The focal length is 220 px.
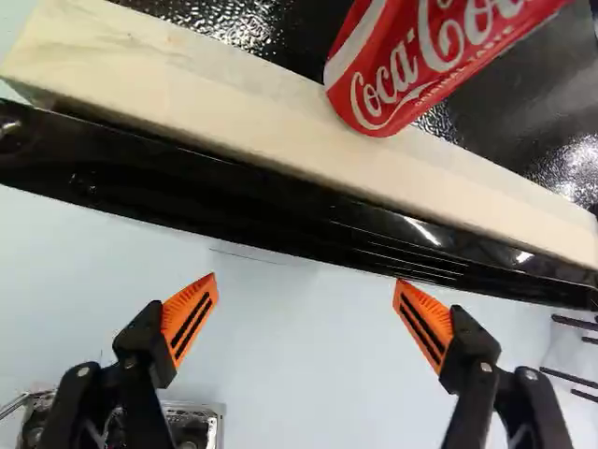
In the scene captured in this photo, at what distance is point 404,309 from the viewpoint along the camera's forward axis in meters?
0.166

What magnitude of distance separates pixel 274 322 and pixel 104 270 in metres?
0.585

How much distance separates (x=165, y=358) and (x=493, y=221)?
225 millimetres

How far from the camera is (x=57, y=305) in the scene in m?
0.641

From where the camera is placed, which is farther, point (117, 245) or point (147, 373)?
point (117, 245)

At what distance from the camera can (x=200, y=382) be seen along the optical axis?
0.759 m

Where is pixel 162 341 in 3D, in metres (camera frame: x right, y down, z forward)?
(-0.073, 0.055, 0.112)

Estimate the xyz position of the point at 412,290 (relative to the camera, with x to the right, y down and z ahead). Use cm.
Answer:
(7.4, 4.0, 15.7)

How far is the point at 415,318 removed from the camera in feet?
0.487

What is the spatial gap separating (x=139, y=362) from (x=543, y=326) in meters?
2.073

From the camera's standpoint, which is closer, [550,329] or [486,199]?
[486,199]

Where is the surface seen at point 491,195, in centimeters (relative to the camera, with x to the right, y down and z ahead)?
(13.6, -2.8, 16.2)

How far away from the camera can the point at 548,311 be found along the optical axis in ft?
4.529

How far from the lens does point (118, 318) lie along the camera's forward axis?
27.06 inches

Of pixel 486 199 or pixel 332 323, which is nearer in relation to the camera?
pixel 486 199

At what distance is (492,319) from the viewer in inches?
48.15

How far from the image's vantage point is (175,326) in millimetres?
123

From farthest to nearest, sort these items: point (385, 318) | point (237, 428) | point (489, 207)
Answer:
1. point (385, 318)
2. point (237, 428)
3. point (489, 207)

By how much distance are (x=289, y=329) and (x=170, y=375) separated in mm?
820

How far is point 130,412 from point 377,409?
1.176 metres

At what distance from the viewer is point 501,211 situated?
0.533 feet

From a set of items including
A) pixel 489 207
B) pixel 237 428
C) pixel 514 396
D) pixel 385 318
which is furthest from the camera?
pixel 385 318

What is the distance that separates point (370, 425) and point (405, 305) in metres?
1.101
